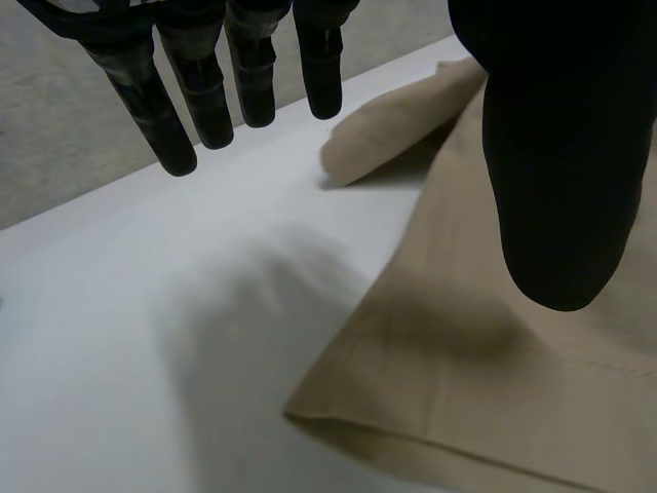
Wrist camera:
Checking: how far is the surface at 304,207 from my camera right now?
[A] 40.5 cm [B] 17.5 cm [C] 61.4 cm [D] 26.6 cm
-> [A] 40.5 cm
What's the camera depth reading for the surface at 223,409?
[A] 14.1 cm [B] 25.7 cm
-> [B] 25.7 cm
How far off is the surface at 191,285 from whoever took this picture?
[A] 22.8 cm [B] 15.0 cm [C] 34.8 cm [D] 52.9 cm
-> [C] 34.8 cm
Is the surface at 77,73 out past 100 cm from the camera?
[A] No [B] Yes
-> [A] No
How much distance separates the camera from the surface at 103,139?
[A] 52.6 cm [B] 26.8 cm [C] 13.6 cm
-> [A] 52.6 cm
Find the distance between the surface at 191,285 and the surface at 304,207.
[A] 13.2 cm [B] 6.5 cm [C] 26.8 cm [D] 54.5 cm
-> [A] 13.2 cm
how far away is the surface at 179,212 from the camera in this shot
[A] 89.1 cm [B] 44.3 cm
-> [B] 44.3 cm
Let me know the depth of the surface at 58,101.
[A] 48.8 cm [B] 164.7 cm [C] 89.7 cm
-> [A] 48.8 cm
